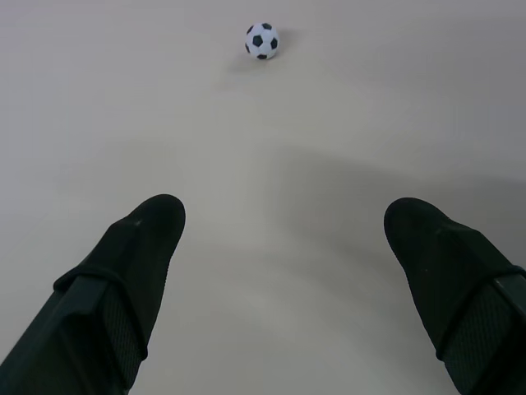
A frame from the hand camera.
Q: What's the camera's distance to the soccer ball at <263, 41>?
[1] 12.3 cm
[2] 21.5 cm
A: [2] 21.5 cm
